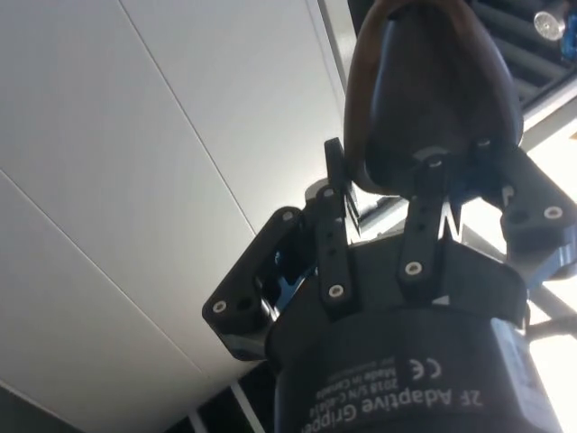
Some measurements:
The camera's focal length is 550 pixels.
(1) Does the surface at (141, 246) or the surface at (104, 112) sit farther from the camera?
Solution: The surface at (141, 246) sits farther back.
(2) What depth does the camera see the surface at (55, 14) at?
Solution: Close to 3.4 ft.
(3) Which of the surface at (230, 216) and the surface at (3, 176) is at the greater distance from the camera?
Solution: The surface at (230, 216) is deeper.
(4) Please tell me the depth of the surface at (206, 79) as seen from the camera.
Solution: That's 4.2 ft.
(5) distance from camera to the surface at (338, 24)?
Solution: 4.5 ft from the camera.
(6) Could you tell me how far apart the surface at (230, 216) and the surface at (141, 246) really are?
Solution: Estimated: 0.9 ft.
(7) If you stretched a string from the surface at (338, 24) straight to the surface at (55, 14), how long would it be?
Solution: About 2.2 ft.
